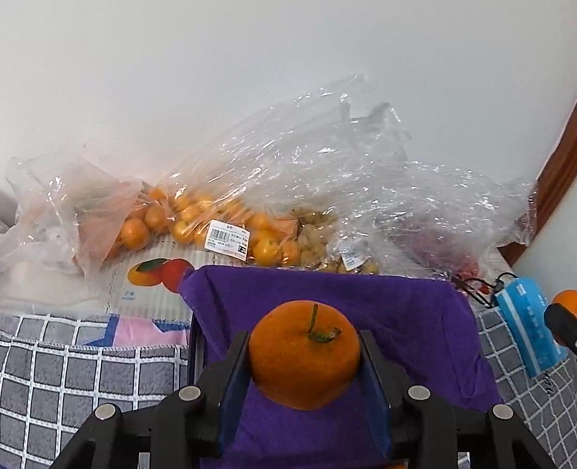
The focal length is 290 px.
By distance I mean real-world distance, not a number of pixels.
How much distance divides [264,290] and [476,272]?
347 millimetres

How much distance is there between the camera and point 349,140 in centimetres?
35.0

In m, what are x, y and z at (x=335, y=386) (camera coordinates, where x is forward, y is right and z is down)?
(0.088, 0.016, 0.051)

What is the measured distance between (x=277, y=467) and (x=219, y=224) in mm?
269

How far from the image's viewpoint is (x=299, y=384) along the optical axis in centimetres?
8.6

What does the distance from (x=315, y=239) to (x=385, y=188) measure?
108 mm

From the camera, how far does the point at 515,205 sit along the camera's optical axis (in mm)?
243

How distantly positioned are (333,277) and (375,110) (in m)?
0.236

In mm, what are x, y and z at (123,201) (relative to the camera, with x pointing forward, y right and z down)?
(290, -186, -41)

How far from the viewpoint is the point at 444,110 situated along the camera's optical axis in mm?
370

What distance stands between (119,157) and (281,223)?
250 millimetres

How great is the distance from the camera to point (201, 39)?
276 mm

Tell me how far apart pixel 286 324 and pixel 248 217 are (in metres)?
0.263

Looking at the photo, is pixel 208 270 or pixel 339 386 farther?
pixel 208 270

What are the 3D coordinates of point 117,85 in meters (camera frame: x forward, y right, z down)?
(0.287, -0.216, -0.194)

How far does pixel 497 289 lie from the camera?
40.4cm

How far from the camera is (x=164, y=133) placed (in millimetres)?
347

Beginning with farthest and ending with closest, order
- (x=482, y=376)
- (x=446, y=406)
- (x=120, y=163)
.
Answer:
(x=120, y=163) → (x=482, y=376) → (x=446, y=406)

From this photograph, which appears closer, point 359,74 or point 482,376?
point 482,376

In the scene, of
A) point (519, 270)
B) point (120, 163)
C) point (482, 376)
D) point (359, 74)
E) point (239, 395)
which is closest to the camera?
point (239, 395)

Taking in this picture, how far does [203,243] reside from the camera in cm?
34.9

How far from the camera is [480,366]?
0.263 metres
